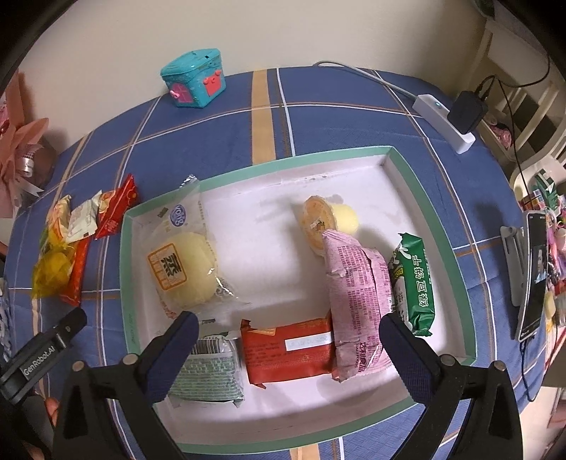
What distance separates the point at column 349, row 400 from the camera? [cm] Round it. 14 cm.
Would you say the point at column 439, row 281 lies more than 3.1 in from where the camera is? Yes.
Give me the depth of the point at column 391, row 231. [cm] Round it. 19 cm.
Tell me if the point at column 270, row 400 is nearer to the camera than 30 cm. Yes.
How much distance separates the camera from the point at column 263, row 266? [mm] 182 mm.
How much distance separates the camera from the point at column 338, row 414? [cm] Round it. 14 cm.
